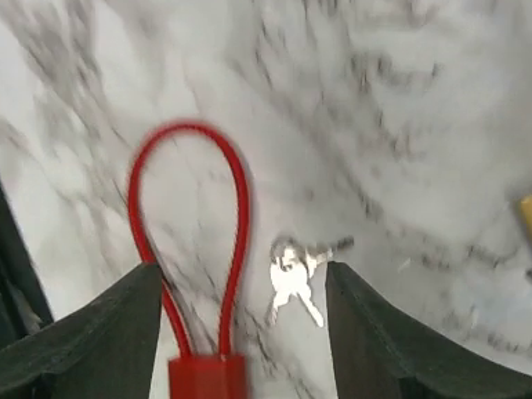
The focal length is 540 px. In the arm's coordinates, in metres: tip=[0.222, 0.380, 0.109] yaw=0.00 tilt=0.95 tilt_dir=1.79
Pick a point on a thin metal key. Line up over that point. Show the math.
Thin metal key: at (296, 263)
Going straight down, the gripper lands at: (313, 258)
Offset right in the image ≈ -0.008 m
Offset up in the image ≈ -0.003 m
Image right, in the arm's axes = (cos(yaw), sin(yaw)) = (cos(0.00), sin(0.00)) = (1.000, 0.000)
Image up, in the arm's axes = (-sin(yaw), cos(yaw)) = (0.000, 1.000)
Move = offset right × image right + offset up × image up = -0.008 × (1.000, 0.000) + (-0.003) × (0.000, 1.000) = (-0.008, -0.003) m
Target = tip + move = (0.222, 0.380) + (-0.008, -0.003) = (0.214, 0.377) m
Distance to move = √((-0.008)² + (-0.003)²) = 0.009 m
Lined up before the move (within 0.02 m)? 0.009 < 0.02, so yes
